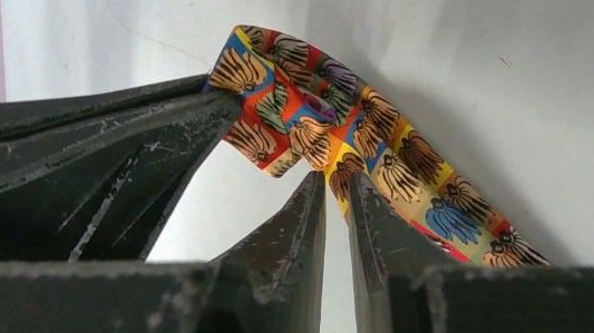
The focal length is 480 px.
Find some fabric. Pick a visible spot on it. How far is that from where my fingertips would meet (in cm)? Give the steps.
Where the fingertips would meet: pixel (334, 181), depth ≈ 14.9 cm
Fabric: pixel (318, 117), depth ≈ 16.8 cm
Ahead = object depth - fingertip depth = 16.8 - 14.9 = 1.9 cm
Right of the fingertips ≈ -0.6 cm
Down from the fingertips ≈ -2.0 cm
Distance = √(ahead² + right² + down²) = √(1.9² + (-0.6)² + (-2.0)²) = 2.8 cm
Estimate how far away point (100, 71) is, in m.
0.35
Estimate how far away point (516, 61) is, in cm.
14.8
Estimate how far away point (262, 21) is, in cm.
22.4
